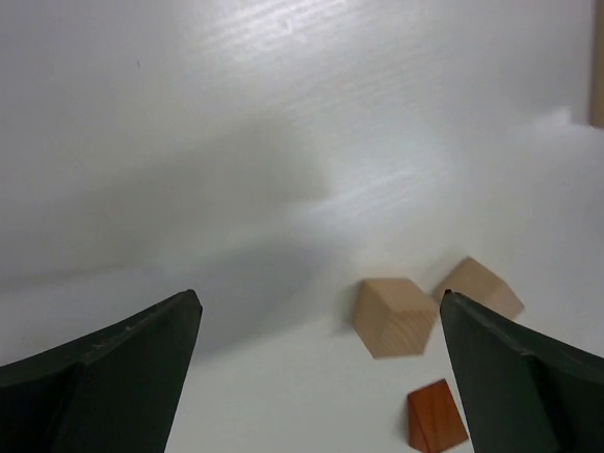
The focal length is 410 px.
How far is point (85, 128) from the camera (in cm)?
13.7
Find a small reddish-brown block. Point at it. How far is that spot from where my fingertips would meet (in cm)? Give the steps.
Where the fingertips would meet: at (318, 300), depth ≈ 14.9 cm
Small reddish-brown block: at (438, 430), depth ≈ 26.5 cm
Forward = object depth - fingertip depth = 26.5 - 14.9 = 11.6 cm
Right of the fingertips ≈ 7.3 cm
Down from the fingertips ≈ 10.0 cm
Straight-line distance = √(forward² + right² + down²) = √(11.6² + 7.3² + 10.0²) = 17.0 cm
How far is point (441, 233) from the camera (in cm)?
21.7
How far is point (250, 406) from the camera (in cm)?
22.1
